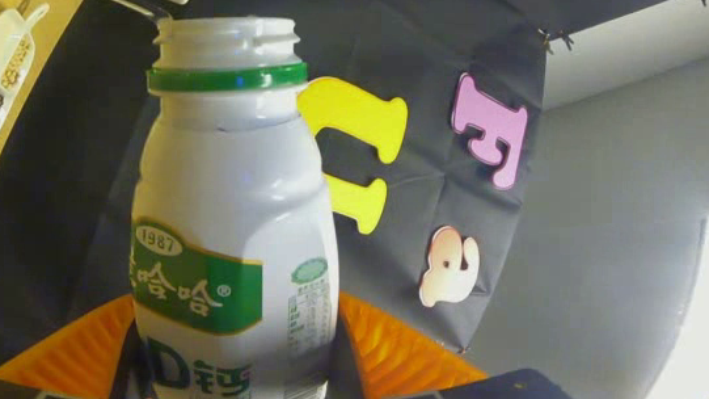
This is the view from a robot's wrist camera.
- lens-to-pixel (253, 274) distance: 9.0 centimetres
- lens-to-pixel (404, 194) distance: 111.8 centimetres
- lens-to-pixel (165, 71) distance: 8.0 centimetres
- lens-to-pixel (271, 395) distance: 11.0 centimetres
